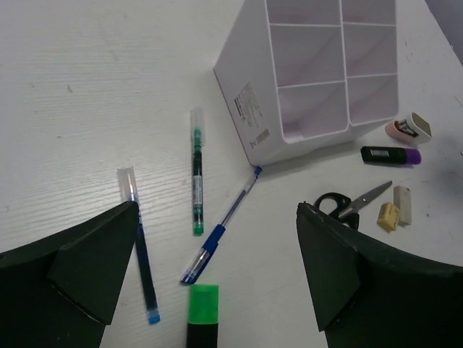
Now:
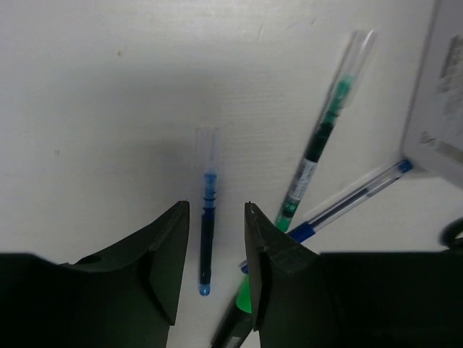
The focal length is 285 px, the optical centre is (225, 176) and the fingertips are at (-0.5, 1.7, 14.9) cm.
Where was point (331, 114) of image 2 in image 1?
[197, 146]
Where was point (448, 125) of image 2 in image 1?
[253, 129]
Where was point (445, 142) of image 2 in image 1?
[257, 136]
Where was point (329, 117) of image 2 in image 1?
[197, 148]
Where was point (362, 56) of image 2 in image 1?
[200, 118]
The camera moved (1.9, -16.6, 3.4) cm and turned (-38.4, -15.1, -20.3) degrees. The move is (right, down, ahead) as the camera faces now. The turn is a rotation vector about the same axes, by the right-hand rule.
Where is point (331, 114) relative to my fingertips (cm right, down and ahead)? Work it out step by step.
In image 1: (197, 146)
Lens distortion: small
Without the rotation = (197, 146) rotated by (38.4, 15.1, 20.3) degrees = (341, -98)
Shift in y = -98 - 114 = -212 px
Pixels from centre = -98 - 176 = -274 px
Depth = (focal length * move down - pixels from centre * move ahead) / shift = (285 * (-16.6) - (-274) * 3.4) / (-212) = (-4731 - (-931.6)) / (-212) = -3799.4 / (-212) = 17.9 cm
Right of the camera = (x - centre x) * depth / focal length = (331 - 225) * 17.9 / 285 = 6.7 cm
Down from the camera = (y - centre y) * depth / focal length = (114 - 176) * 17.9 / 285 = -3.9 cm
From the fingertips = (right, down, depth) - fingertips = (6.7, -3.9, 17.9) - (-0.5, 1.7, 14.9) = (7.2, -5.6, 3.0) cm
Between the fingers? no
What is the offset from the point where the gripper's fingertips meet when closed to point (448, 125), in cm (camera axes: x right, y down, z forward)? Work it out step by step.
In image 1: (253, 129)
Lens distortion: small
Without the rotation = (253, 129) rotated by (38.4, 15.1, 20.3) degrees = (439, -109)
Shift in y = -109 - 125 = -234 px
Pixels from centre = -109 - 176 = -285 px
Depth = (focal length * move down - pixels from centre * move ahead) / shift = (285 * (-16.6) - (-285) * 3.4) / (-234) = (-4731 - (-969)) / (-234) = -3762 / (-234) = 16.1 cm
Right of the camera = (x - centre x) * depth / focal length = (448 - 225) * 16.1 / 285 = 12.6 cm
Down from the camera = (y - centre y) * depth / focal length = (125 - 176) * 16.1 / 285 = -2.9 cm
From the fingertips = (right, down, depth) - fingertips = (12.6, -2.9, 16.1) - (-0.5, 1.7, 14.9) = (13.1, -4.6, 1.2) cm
Between the fingers? no
